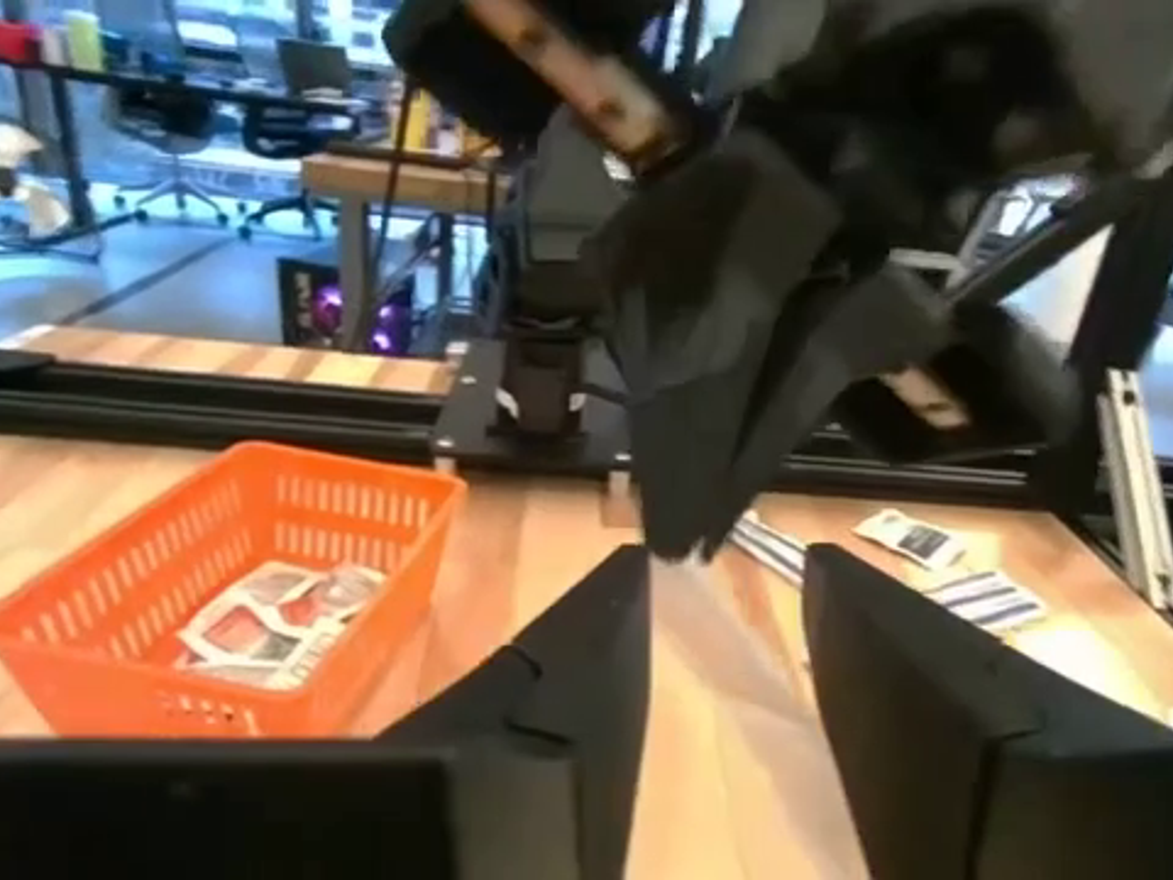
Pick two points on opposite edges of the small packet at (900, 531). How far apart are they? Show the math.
Real size ≈ 5.9 cm
Opposite edges: (870, 517), (955, 559)
Size in pixels = √((955 - 870)² + (559 - 517)²) = 95 px
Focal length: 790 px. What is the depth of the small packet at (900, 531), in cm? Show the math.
Depth = focal length × real size / size in pixels = 790 × 5.9 / 95 = 49.1 cm
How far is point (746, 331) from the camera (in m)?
0.16
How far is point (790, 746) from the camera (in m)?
0.33
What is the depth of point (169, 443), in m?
0.49
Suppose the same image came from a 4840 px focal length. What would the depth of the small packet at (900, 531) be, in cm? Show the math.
Depth = focal length × real size / size in pixels = 4840 × 5.9 / 95 = 300.6 cm
